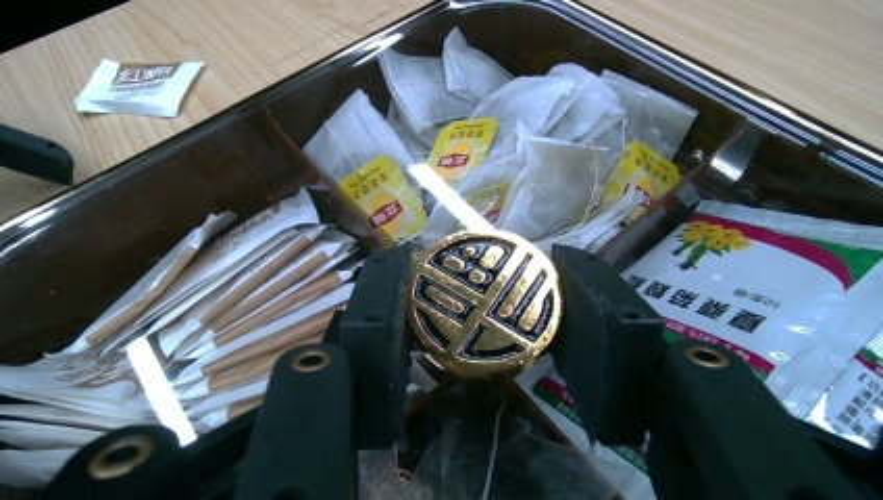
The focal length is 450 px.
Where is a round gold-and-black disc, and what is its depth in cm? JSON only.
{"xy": [482, 292], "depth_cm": 8.3}
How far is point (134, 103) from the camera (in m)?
0.264
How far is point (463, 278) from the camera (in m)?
0.084
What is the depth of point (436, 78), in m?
0.191
